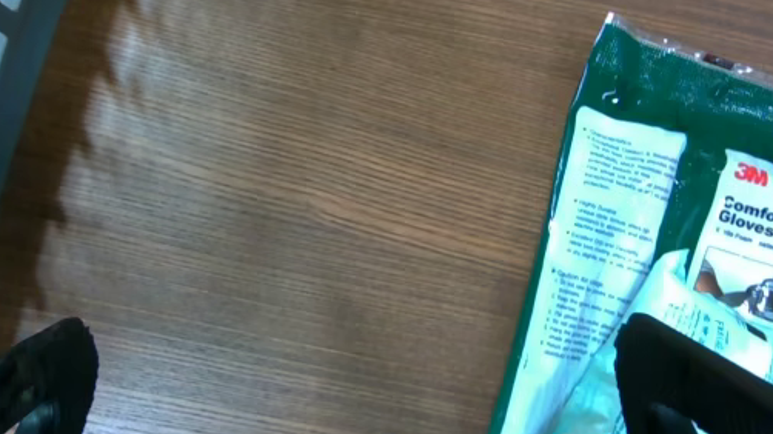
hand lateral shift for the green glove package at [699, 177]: 0.160 m to the right.
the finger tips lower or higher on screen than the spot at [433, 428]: Higher.
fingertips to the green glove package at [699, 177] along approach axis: 0.136 m.
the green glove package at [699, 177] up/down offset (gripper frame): 0.033 m down.
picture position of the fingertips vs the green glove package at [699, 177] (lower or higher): Lower.
